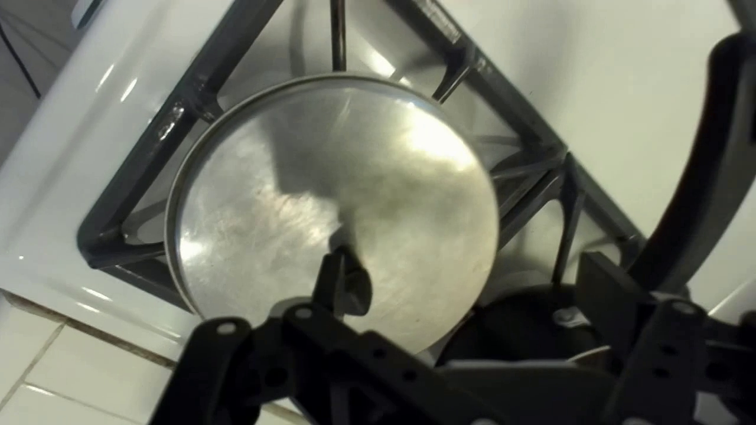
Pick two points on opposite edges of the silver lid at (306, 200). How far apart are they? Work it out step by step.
Actual size ~ 14.8 cm
Opposite edges: (175, 179), (497, 231)
Apparent size = sqrt((497 - 175)**2 + (231 - 179)**2) = 326 px
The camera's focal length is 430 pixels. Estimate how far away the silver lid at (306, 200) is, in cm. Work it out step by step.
Depth = focal length * actual size / apparent size = 430 * 14.8 / 326 = 19.5 cm
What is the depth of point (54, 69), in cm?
104.6
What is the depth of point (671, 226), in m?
0.21
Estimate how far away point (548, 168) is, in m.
0.31
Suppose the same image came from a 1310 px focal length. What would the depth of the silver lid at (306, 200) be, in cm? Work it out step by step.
Depth = focal length * actual size / apparent size = 1310 * 14.8 / 326 = 59.5 cm
